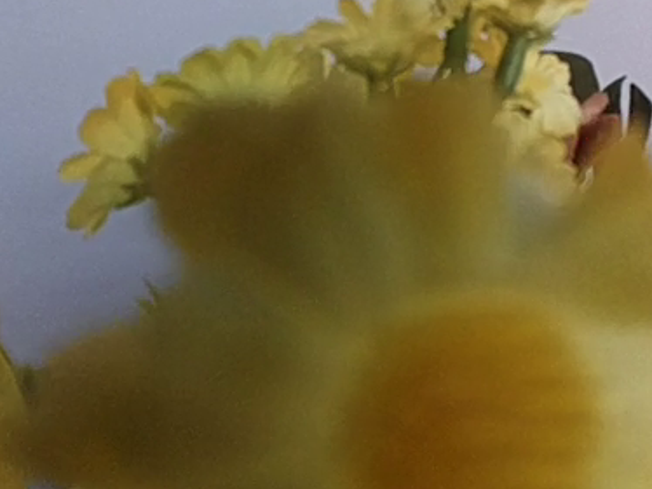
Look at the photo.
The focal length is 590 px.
Of the point at [133, 261] and the point at [67, 108], the camera is farther from the point at [133, 261].
Of the point at [115, 56] and the point at [74, 254], the camera is farther from the point at [74, 254].
The camera is separated from the point at [44, 110] by 30.1 cm.
The z-distance from the camera to the point at [75, 25] is 28.4 cm.
From the lens, the point at [44, 197] is about 32.4 cm away.
